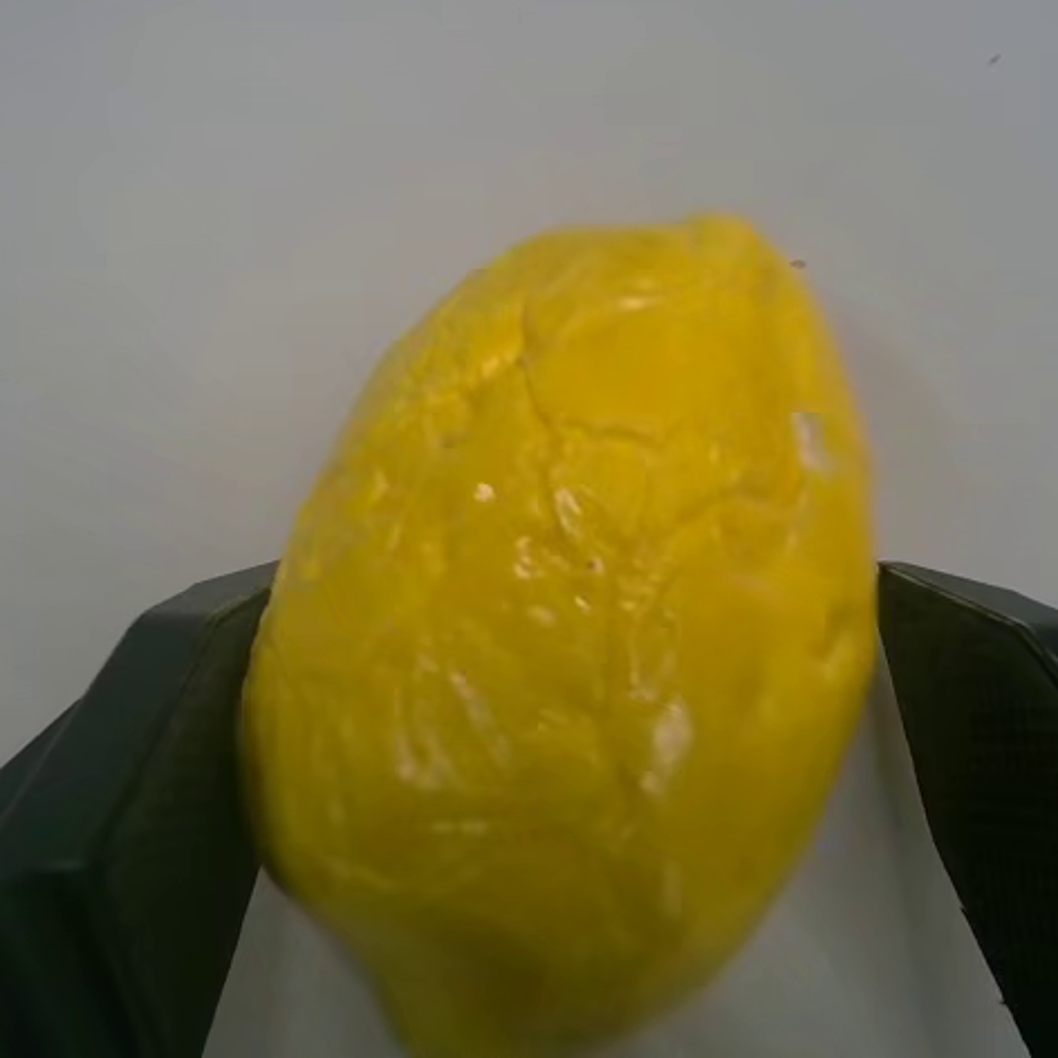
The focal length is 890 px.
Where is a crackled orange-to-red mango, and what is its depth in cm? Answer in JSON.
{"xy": [565, 648], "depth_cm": 6.0}
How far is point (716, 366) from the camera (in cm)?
7.0
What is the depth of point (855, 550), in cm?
7.4
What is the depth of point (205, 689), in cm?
6.6
